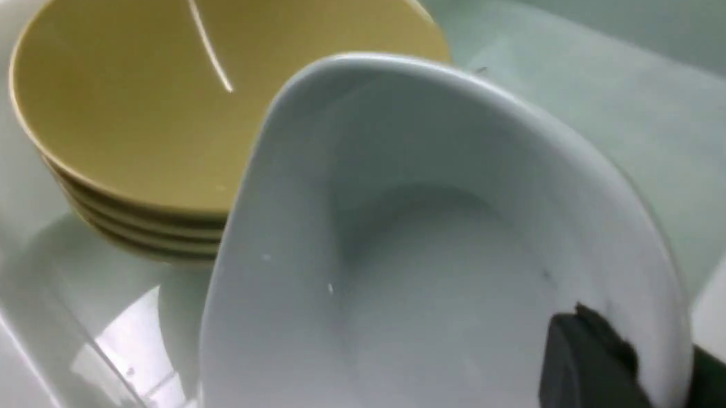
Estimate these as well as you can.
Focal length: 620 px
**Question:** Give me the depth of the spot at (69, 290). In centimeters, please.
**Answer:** Around 38.1cm.

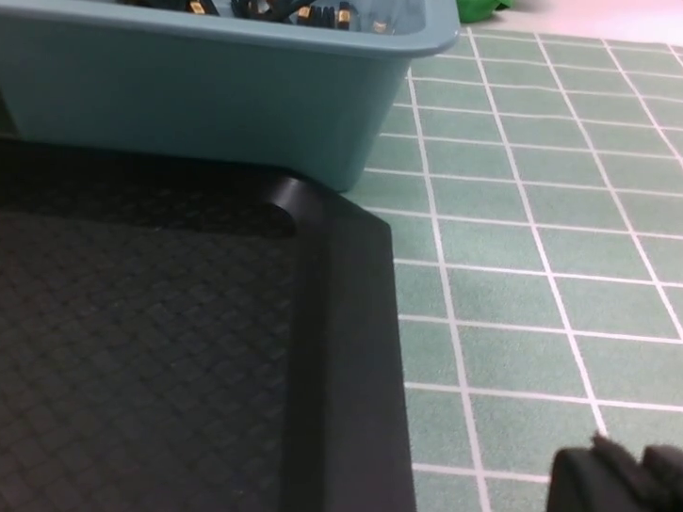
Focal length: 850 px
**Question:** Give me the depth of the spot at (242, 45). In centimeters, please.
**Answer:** Around 34.3cm.

